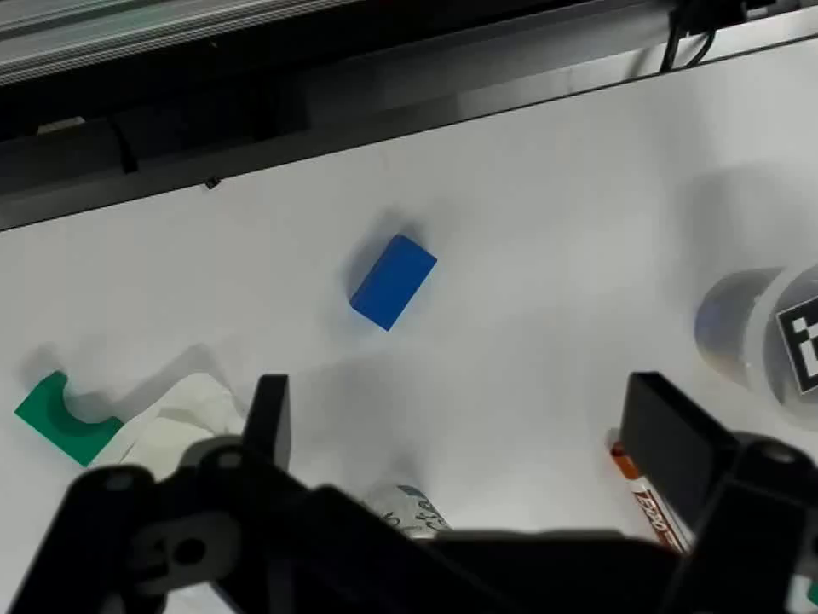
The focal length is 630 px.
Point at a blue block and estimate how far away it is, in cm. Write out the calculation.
Pixel: (394, 281)
Edges: (366, 317), (419, 244)
Span in the image = √((419 - 366)² + (317 - 244)²) = 90 px
Real span ≈ 6.2 cm
Depth = focal length × real span / span in the image = 630 × 6.2 / 90 = 43.4 cm
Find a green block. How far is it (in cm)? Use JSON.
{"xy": [66, 423], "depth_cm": 43.5}
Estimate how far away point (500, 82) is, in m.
0.53
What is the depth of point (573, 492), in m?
0.48
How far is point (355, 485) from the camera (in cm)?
47.1
